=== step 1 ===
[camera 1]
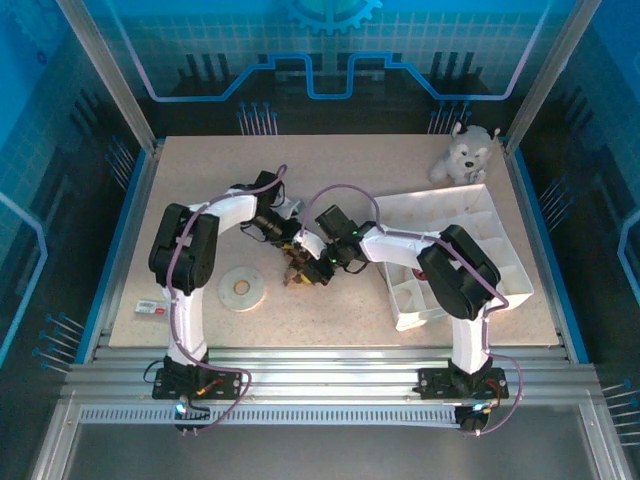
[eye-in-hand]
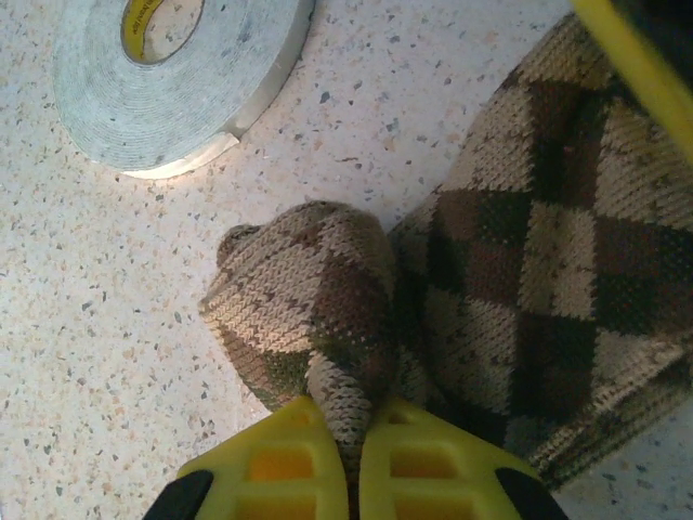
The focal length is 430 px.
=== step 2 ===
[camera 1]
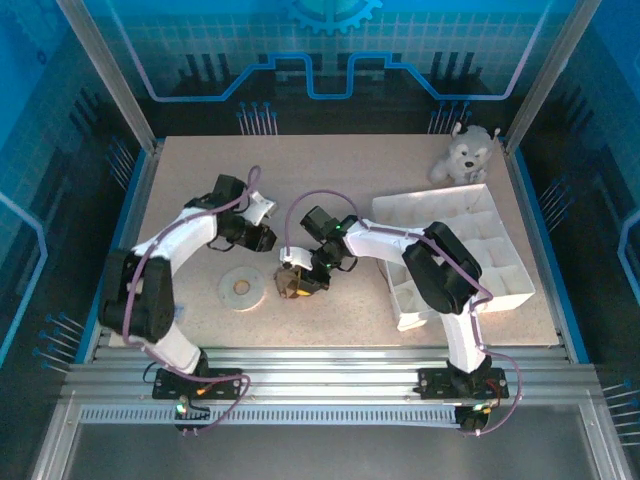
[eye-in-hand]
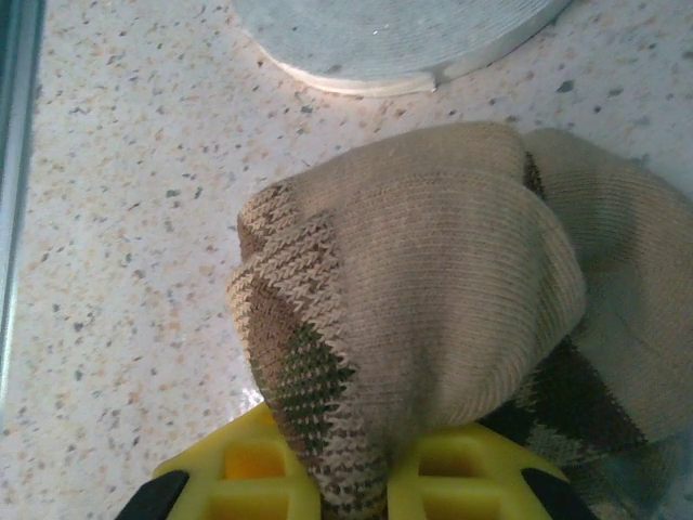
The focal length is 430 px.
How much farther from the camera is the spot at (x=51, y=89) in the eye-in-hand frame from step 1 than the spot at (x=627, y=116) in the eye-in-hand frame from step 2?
90mm.
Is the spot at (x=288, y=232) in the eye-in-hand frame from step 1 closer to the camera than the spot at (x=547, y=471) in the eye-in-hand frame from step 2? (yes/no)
No.
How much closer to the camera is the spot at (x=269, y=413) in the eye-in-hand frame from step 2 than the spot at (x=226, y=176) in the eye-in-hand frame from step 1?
71mm.
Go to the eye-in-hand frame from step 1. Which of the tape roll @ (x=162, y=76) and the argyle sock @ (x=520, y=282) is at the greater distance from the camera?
The tape roll.
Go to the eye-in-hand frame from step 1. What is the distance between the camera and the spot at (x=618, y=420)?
89mm.
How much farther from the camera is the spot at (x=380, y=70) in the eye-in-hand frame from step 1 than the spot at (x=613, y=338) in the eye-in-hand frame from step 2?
47mm.
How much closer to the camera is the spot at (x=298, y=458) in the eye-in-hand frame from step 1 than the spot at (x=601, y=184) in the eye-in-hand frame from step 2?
22mm.
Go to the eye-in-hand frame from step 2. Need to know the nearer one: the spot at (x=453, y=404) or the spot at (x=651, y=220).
The spot at (x=453, y=404).
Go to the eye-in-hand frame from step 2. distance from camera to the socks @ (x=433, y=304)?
62mm.
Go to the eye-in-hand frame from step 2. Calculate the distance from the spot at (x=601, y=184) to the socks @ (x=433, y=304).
58mm.
